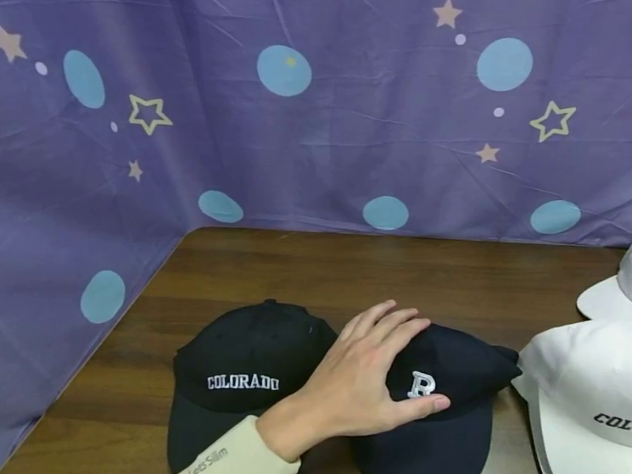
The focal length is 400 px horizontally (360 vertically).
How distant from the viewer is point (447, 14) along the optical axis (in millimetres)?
508

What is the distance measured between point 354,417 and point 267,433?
0.249 feet

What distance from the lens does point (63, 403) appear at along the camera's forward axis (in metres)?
0.558

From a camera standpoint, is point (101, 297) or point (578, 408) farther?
point (101, 297)

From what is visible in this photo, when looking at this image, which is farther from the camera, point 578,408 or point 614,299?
point 614,299

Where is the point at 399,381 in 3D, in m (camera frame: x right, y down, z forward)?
(0.096, 0.184, 0.448)

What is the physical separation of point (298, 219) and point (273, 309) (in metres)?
0.335

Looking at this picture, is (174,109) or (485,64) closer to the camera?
(485,64)

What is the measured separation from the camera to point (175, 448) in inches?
18.26

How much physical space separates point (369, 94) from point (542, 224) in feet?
1.348

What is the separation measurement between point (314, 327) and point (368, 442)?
0.155m

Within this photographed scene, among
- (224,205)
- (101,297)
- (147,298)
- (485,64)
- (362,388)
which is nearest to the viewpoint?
(362,388)

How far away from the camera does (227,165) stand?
74.2 centimetres

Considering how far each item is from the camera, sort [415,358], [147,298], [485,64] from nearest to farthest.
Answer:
[415,358], [485,64], [147,298]

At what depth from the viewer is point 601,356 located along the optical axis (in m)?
0.344

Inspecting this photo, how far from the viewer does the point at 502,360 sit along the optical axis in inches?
17.10

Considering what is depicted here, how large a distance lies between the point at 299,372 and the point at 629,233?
635 millimetres

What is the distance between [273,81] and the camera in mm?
582

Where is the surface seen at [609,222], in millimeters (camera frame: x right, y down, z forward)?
(531, -31, 660)

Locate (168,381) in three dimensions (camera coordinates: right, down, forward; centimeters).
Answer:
(-19.0, 21.2, 56.5)

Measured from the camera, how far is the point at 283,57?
21.79 inches

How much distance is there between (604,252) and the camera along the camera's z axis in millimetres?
685

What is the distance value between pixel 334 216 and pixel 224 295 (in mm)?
251
